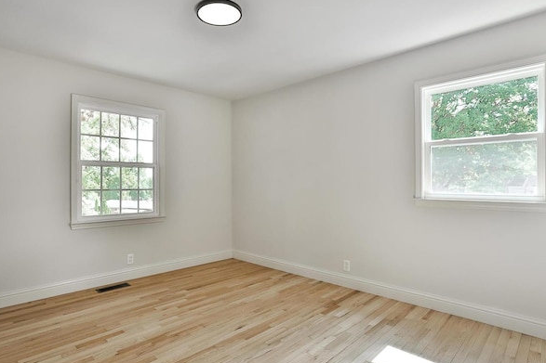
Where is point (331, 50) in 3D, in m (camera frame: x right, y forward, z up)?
(0.62, 3.37, 1.38)

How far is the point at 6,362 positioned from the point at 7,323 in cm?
81

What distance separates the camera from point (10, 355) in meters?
2.39

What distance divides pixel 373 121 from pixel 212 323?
2724mm

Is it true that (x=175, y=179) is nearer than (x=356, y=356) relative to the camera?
No

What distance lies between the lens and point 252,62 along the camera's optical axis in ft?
12.2

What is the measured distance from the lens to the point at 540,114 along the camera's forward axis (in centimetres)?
267

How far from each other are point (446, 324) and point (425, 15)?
268cm

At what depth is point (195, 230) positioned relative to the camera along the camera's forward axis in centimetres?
499

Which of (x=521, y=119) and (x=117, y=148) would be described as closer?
(x=521, y=119)

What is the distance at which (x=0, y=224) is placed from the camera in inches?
129

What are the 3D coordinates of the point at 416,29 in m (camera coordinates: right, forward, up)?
(1.29, 2.90, 1.38)

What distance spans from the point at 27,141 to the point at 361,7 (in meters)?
3.60

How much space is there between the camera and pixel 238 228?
17.8 feet

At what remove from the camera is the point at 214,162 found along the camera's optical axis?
5253 mm

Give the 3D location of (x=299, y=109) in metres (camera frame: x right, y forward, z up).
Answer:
(0.37, 4.46, 1.01)

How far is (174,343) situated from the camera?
8.40ft

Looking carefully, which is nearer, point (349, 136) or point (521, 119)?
point (521, 119)

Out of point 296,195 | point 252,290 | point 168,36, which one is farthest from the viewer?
point 296,195

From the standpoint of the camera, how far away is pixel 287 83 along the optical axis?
4.46m

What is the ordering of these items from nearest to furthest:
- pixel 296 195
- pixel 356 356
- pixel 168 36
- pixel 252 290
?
pixel 356 356
pixel 168 36
pixel 252 290
pixel 296 195

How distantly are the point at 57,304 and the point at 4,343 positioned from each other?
81 centimetres

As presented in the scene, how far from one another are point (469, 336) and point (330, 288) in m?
1.54
